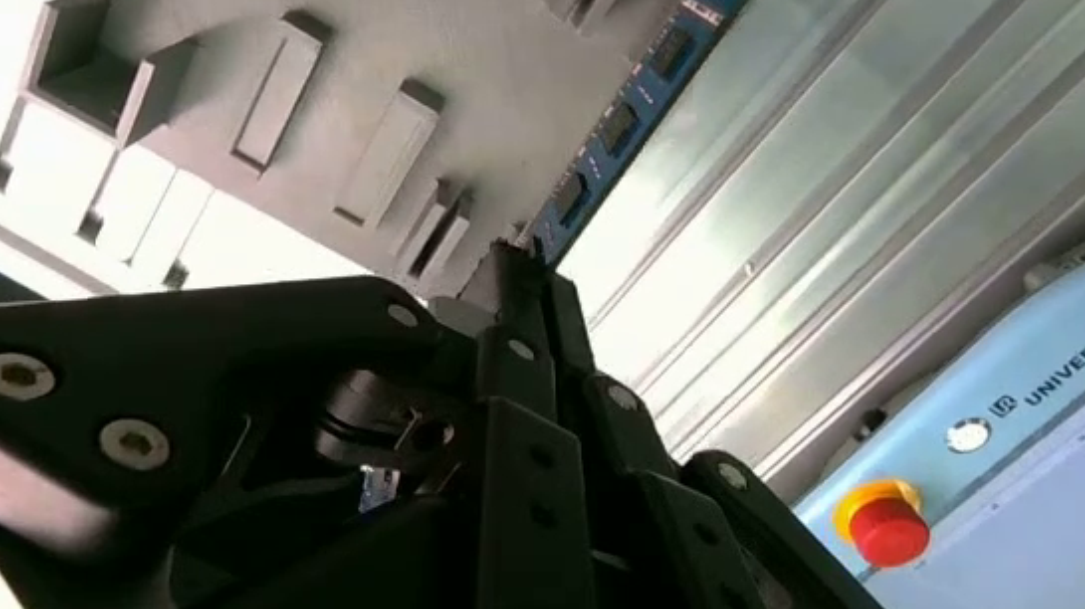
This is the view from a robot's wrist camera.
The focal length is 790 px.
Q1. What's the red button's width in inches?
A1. 1 inch

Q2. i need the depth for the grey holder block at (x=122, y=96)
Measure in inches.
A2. 11 inches

